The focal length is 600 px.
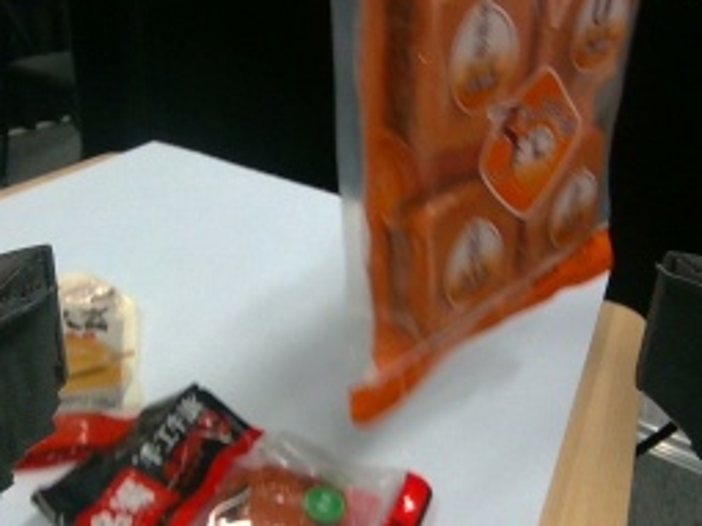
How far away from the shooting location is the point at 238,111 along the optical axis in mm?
1414

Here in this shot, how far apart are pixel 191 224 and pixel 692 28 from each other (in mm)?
784

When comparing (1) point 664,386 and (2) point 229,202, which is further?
(2) point 229,202

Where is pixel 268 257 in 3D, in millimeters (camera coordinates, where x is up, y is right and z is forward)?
(5, -68, 484)

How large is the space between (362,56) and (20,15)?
8.191 ft

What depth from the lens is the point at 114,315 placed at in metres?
0.374

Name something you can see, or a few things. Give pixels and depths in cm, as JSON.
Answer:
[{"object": "orange bag", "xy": [480, 155], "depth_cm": 23.0}, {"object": "packet", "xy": [249, 505], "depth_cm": 25.4}]

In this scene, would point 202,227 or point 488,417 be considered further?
point 202,227

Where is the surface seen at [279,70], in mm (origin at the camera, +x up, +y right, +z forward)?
(429, -161, 1314)

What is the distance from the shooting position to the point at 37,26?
87.71 inches

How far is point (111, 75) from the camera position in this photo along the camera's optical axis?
143.8cm

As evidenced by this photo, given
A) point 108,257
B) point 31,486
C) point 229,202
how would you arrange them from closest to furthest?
point 31,486 < point 108,257 < point 229,202

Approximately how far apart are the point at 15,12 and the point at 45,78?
0.777 metres

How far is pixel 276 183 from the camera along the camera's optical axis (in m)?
0.616

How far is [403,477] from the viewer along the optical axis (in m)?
0.295

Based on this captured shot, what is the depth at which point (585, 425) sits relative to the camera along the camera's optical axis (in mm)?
386

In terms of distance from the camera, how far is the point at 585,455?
36.5 cm

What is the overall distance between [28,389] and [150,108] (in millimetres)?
1554
